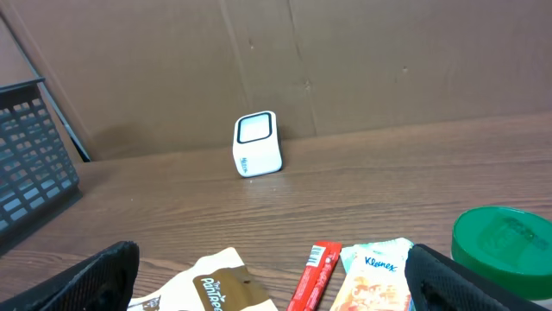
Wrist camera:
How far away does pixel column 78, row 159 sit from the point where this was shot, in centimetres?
About 102.5cm.
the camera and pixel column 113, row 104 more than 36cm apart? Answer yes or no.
Yes.
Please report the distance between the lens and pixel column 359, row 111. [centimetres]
About 59.0cm.
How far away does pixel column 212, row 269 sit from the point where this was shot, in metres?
About 0.338m.
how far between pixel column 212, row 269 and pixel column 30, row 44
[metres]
About 0.934m.
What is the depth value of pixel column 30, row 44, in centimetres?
About 82.3cm.
